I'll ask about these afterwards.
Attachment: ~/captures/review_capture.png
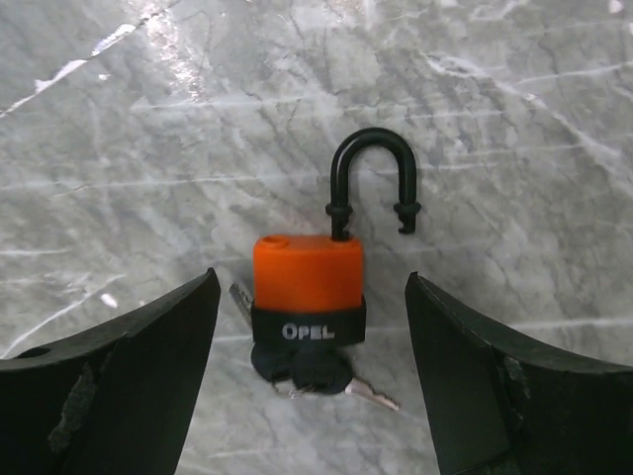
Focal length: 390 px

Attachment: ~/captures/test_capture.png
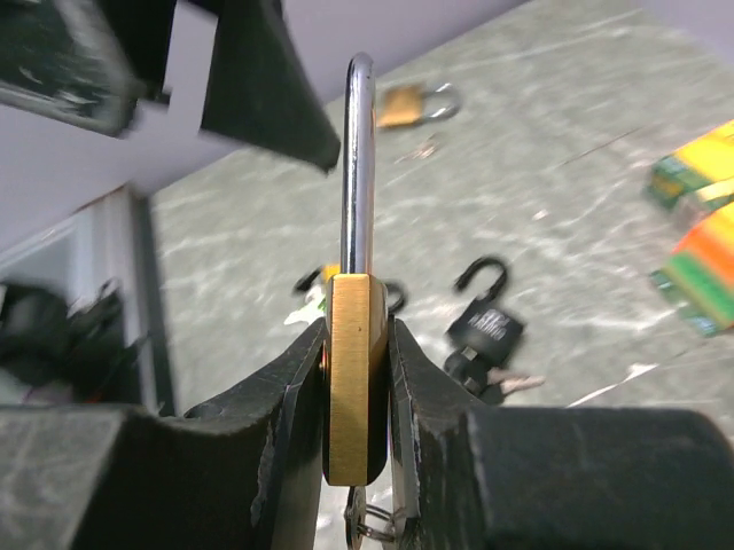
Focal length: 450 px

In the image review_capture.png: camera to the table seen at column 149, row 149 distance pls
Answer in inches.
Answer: 5.9 in.
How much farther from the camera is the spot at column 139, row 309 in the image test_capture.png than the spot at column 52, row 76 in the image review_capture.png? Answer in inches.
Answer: 16.5 in.
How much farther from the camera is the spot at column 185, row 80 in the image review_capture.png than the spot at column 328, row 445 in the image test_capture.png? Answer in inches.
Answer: 1.7 in.
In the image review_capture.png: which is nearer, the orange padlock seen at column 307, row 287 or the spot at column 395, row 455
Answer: The orange padlock seen at column 307, row 287.
